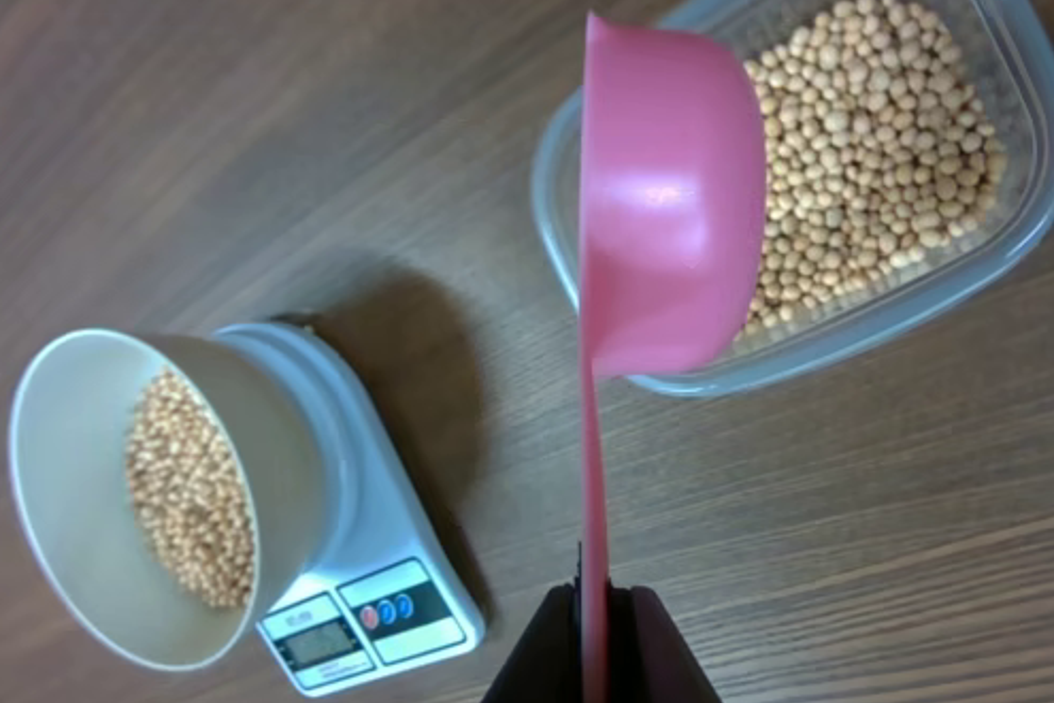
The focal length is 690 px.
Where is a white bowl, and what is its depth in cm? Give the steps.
Position in the image: (150, 620)
Opposite edges: (34, 359), (275, 600)
Apparent size = sqrt((275 - 34)**2 + (600 - 359)**2) = 341 px
True size ~ 16.4 cm
Depth = focal length * true size / apparent size = 690 * 16.4 / 341 = 33.2 cm
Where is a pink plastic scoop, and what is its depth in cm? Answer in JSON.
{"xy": [676, 160], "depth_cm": 12.2}
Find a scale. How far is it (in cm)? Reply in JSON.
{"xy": [377, 614], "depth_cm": 38.7}
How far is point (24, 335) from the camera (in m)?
0.499
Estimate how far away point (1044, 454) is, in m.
0.265
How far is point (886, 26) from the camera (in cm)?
22.8
